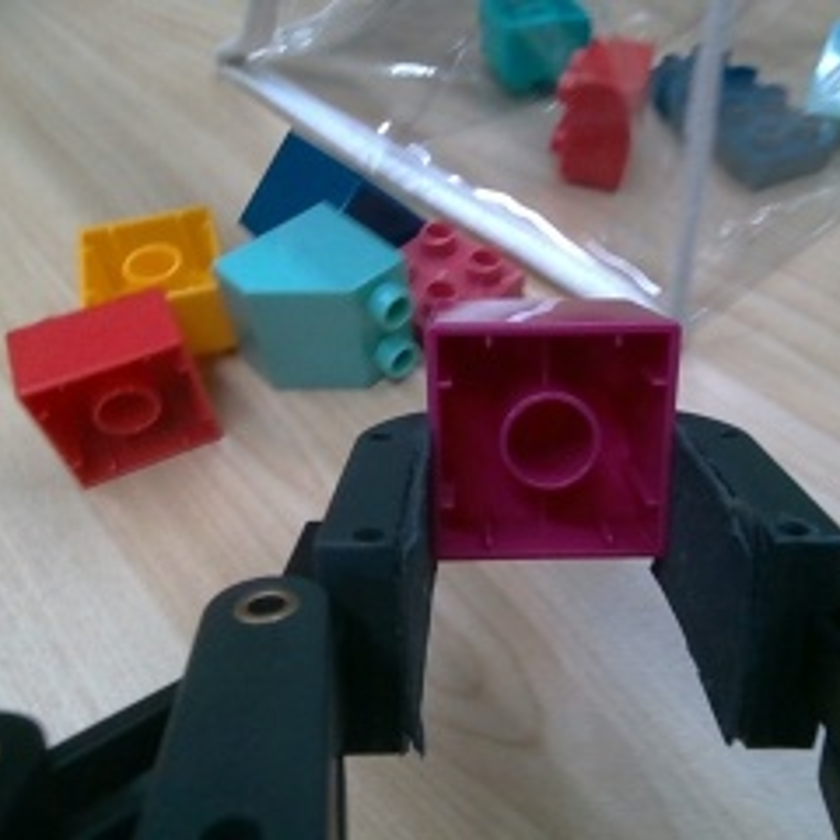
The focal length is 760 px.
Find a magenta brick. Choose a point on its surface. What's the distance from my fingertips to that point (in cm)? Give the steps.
Where the fingertips would meet: at (545, 464), depth: about 11.2 cm
Magenta brick: at (551, 432), depth: about 9.8 cm
Forward = object depth - fingertip depth = 9.8 - 11.2 = -1.4 cm
Right of the fingertips: about 0.0 cm
Down from the fingertips: about -0.5 cm
Straight-line distance = sqrt(forward^2 + right^2 + down^2) = sqrt((-1.4)^2 + 0.0^2 + (-0.5)^2) = 1.5 cm
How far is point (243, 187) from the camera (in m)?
0.232
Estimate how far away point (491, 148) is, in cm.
24.6
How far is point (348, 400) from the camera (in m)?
0.181
